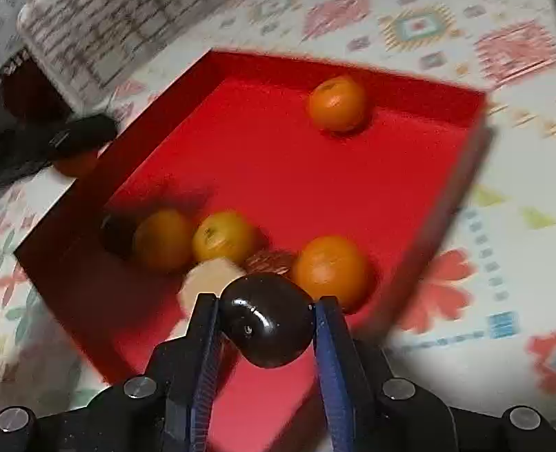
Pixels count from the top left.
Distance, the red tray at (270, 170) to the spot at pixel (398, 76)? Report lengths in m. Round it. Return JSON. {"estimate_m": 0.10}
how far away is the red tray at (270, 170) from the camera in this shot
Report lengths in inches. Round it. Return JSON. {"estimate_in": 11}
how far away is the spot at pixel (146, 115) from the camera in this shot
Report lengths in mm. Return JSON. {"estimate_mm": 310}
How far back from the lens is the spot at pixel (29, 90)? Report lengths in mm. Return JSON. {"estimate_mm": 1322}
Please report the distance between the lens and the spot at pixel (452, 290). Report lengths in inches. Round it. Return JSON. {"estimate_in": 7}
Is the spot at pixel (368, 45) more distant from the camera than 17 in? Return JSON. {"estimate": false}
